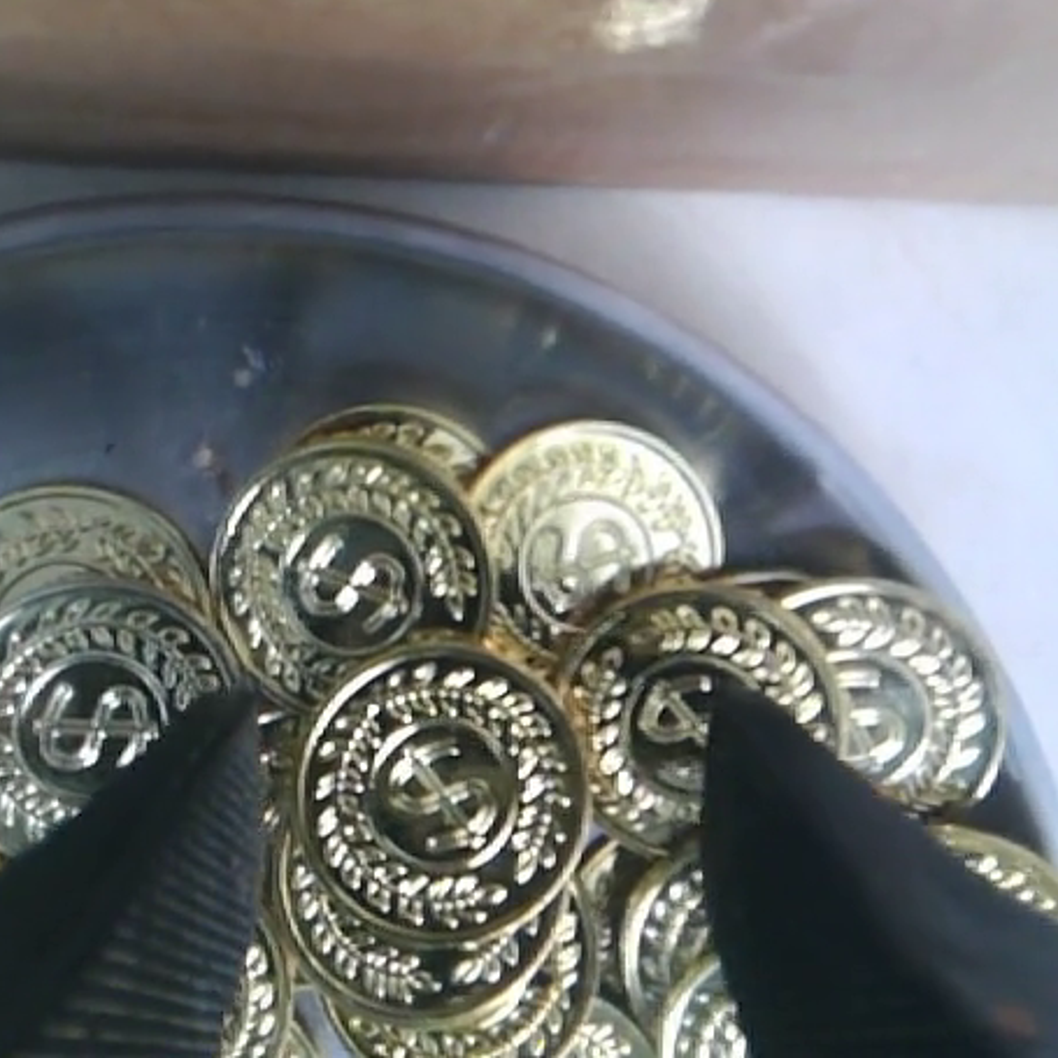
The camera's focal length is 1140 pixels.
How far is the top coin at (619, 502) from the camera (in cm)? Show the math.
Real size ≈ 2.5 cm
Edge pixels: (499, 569), (686, 466)
Size in pixels = √((686 − 499)² + (569 − 466)²) = 213 px
Distance = focal length × real size / size in pixels = 1140 × 2.5 / 213 = 13.4 cm
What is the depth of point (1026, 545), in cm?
14.8
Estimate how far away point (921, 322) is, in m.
0.147
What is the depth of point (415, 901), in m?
0.126
